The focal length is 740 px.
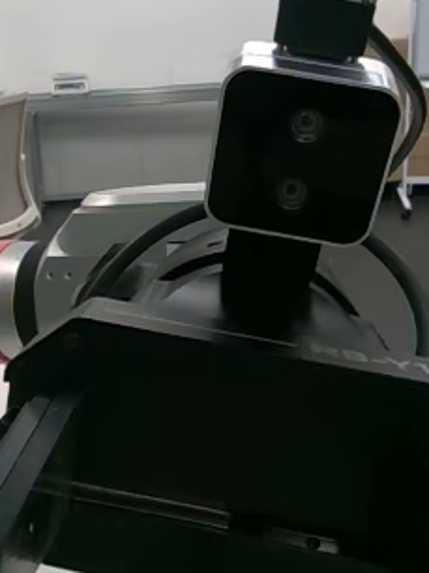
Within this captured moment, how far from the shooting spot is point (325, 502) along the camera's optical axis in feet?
0.58

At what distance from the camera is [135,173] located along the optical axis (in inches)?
212.65

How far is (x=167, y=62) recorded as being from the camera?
16.872 ft

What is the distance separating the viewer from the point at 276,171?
0.594 feet

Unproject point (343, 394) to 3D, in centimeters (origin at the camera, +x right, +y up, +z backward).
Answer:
(2.9, -2.5, -17.2)

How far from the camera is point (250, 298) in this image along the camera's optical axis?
0.21 m

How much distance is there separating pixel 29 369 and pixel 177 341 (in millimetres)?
36

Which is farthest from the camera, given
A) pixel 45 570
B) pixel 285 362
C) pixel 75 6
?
pixel 75 6

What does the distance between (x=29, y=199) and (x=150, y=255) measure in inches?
123.02

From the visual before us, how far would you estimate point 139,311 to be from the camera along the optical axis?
0.18 meters

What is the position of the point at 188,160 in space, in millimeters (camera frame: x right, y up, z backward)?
(-198, 937, -5421)

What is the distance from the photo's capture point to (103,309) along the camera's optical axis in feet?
0.58

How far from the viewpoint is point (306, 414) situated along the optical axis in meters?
0.17

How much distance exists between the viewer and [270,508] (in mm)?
178

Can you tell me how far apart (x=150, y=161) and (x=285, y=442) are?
5.33 meters

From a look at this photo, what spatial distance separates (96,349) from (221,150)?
0.186ft

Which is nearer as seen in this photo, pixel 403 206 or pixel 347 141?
pixel 347 141

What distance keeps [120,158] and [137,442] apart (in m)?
5.32

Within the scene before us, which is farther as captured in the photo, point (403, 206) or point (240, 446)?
point (403, 206)

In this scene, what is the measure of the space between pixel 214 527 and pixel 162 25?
206.85 inches

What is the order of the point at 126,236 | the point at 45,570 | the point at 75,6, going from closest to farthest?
the point at 126,236 → the point at 45,570 → the point at 75,6

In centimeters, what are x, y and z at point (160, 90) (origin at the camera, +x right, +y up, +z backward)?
(-38.5, 138.1, -513.2)

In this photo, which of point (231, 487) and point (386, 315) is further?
point (386, 315)
